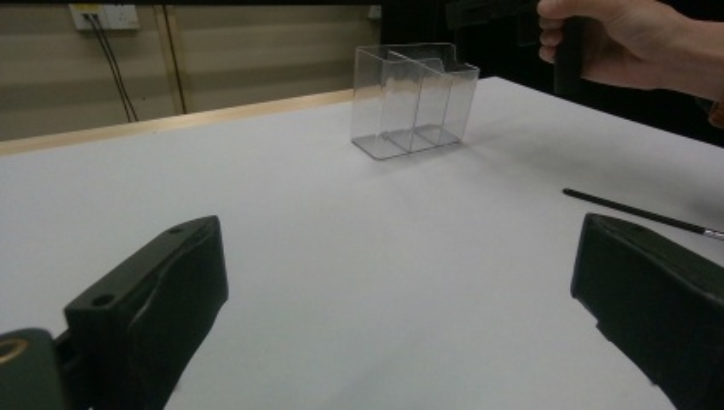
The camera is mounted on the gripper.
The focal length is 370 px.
[request] The box at (x=414, y=98) and the point at (x=407, y=19): which one is nearer to the camera?
A: the point at (x=407, y=19) B: the box at (x=414, y=98)
[reply] B
[request] Order the point at (x=354, y=19) and the point at (x=455, y=299) by distance to the camera: which is closest?
A: the point at (x=354, y=19) B: the point at (x=455, y=299)
[reply] B
[request] Estimate depth: the point at (x=513, y=57).
A: 386 millimeters B: 2044 millimeters C: 1173 millimeters D: 673 millimeters
[reply] C
[request] How far does the point at (x=431, y=298) lie from the point of view of this shot?
A: 759 millimeters B: 131 millimeters C: 236 millimeters D: 423 millimeters
[reply] C
[request] Checking: how far is the point at (x=648, y=16) from my camera right now?
A: 206 millimeters B: 300 millimeters
[reply] B
[request] Checking: how far is the point at (x=303, y=46) from the box at (x=414, y=98)?
A: 1404 millimeters B: 680 millimeters
[reply] A
[request] Depth reading at the point at (x=303, y=46)?
A: 1604 millimeters B: 862 millimeters
[reply] A
[request] Length of the straight line joining the point at (x=455, y=299) and the point at (x=431, y=298)? In millimeters, please.
[reply] 16 millimeters
